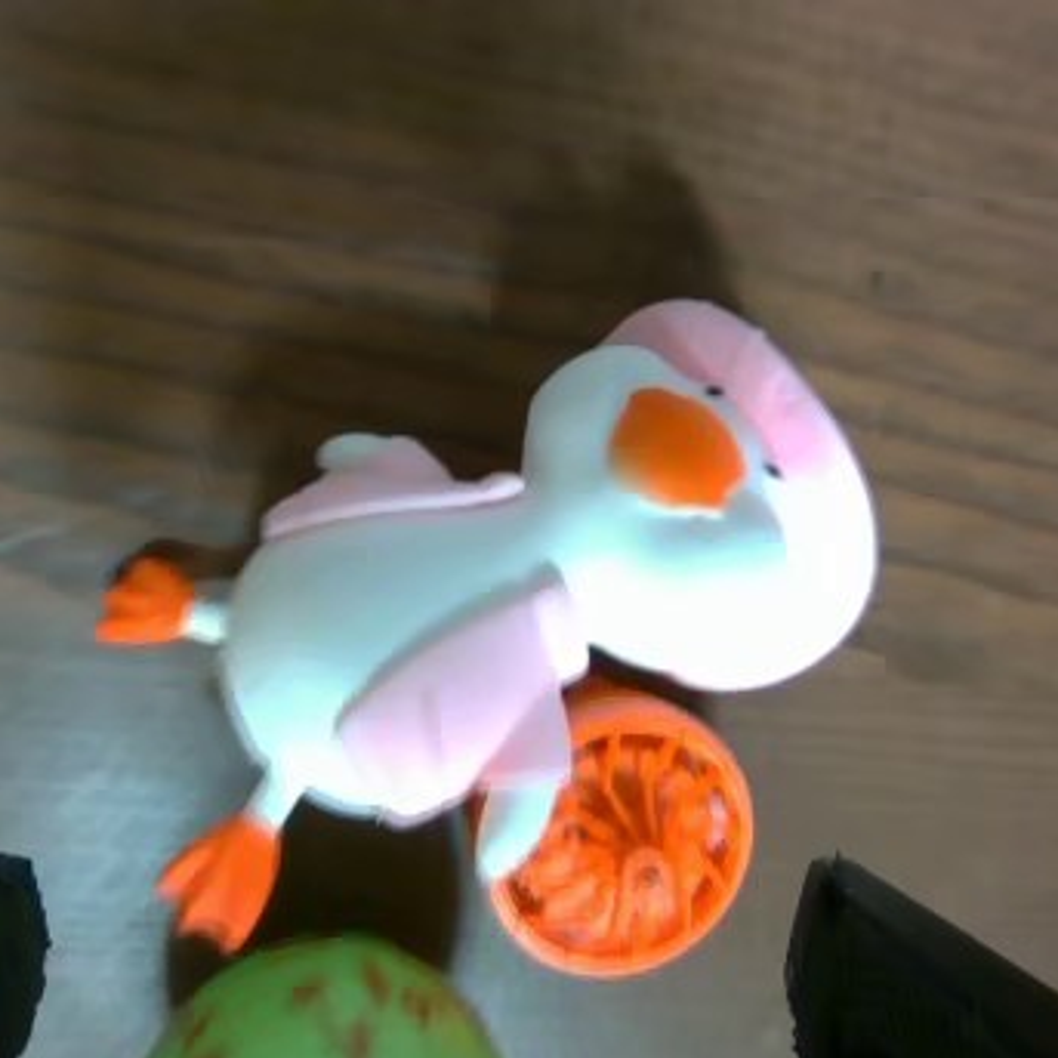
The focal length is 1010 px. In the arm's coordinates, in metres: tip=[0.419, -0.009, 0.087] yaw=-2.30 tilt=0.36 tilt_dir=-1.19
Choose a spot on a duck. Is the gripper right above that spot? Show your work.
Duck: at (485, 606)
Spot straight below the gripper: (336, 749)
Error right in the image ≈ 0.021 m
Error up in the image ≈ 0.020 m
Image right, in the arm's axes = (cos(yaw), sin(yaw)) = (cos(-2.30), sin(-2.30)) = (-0.666, -0.746)
Image up, in the arm's axes = (-sin(yaw), cos(yaw)) = (0.746, -0.666)
Move = error right × image right + error up × image up = 0.021 × (-0.666, -0.746) + 0.020 × (0.746, -0.666) = (0.001, -0.029) m
New position = tip + move = (0.419, -0.009) + (0.001, -0.029) = (0.420, -0.038) m
Length of the move = √(0.001² + (-0.029)²) = 0.029 m
Lined up (within 0.02 m)? 0.029 ≥ 0.02, so no
